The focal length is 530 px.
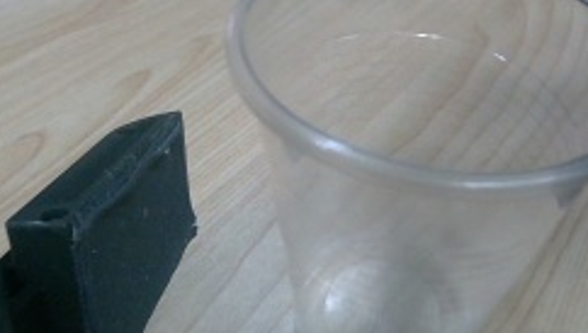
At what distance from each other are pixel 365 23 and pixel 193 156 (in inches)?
4.30

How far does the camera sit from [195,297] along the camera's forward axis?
0.518 feet

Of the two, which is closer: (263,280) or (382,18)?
(382,18)

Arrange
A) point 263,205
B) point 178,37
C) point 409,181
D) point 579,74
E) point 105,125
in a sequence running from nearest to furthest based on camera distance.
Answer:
point 409,181 → point 579,74 → point 263,205 → point 105,125 → point 178,37

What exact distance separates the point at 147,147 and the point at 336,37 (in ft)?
0.137

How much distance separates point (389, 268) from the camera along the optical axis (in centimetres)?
7.8

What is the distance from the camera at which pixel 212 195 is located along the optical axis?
0.606 ft

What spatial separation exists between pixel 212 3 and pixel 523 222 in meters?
0.240

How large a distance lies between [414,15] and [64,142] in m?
0.148

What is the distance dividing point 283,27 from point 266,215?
9.6 cm

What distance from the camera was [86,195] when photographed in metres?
0.072

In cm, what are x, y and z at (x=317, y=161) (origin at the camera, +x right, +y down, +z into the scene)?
(0.3, -0.1, 6.7)

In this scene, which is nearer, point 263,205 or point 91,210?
point 91,210

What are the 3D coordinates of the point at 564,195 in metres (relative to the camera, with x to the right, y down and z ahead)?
(0.034, 0.004, 0.064)

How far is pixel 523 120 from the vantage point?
0.324 ft

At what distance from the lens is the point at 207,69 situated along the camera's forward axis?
0.771ft

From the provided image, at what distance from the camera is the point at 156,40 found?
0.251 meters

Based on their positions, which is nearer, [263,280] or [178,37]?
[263,280]

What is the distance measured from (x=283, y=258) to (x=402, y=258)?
9.5 cm

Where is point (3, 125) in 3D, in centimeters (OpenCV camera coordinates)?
(-11.0, -1.6, 21.0)

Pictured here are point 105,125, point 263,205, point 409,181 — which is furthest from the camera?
point 105,125

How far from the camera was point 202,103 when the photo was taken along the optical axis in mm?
219

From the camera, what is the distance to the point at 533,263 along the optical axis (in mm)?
163
